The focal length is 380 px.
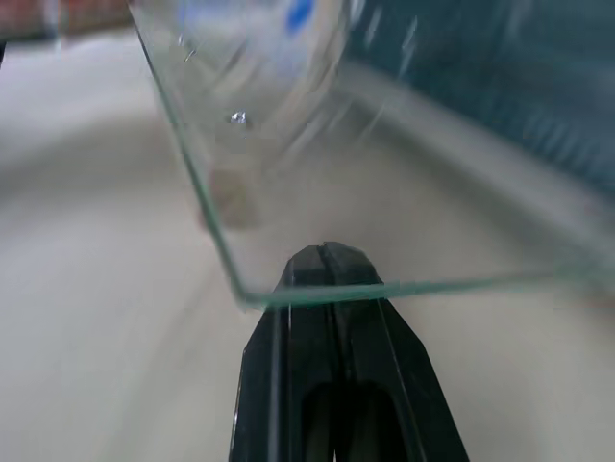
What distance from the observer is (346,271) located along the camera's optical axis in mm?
76

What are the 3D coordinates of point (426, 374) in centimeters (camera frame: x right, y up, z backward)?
(2.0, -2.3, -6.0)

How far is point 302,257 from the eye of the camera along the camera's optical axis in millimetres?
86

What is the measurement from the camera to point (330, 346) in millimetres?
61

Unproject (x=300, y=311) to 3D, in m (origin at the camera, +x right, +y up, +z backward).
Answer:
(0.000, -0.014, -0.067)

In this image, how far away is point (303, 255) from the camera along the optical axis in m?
0.09

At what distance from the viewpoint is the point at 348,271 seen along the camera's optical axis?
75 mm

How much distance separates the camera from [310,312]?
0.218 feet

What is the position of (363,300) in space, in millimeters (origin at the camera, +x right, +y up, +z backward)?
(11, -13, -70)

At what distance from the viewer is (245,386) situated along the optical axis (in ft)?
0.20

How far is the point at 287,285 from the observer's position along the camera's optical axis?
0.241ft

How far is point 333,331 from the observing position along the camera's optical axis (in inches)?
2.49
